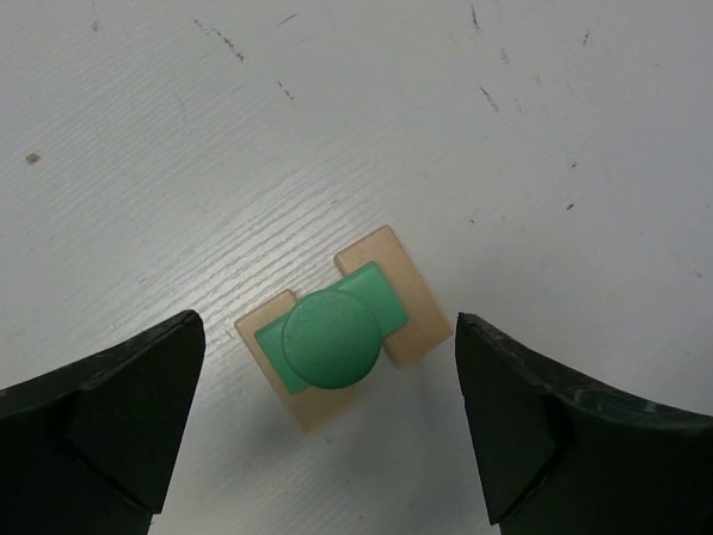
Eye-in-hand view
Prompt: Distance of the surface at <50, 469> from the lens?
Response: Approximately 7.2 cm.

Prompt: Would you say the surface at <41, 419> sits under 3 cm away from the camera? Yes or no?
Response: No.

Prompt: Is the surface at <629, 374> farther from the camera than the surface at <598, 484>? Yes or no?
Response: Yes.

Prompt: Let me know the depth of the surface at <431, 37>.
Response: Approximately 24.3 cm.

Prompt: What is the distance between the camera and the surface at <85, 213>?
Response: Approximately 22.2 cm.

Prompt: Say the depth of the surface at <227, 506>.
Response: Approximately 21.3 cm.

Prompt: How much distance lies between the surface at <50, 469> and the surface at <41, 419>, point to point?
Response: Approximately 0.9 cm.

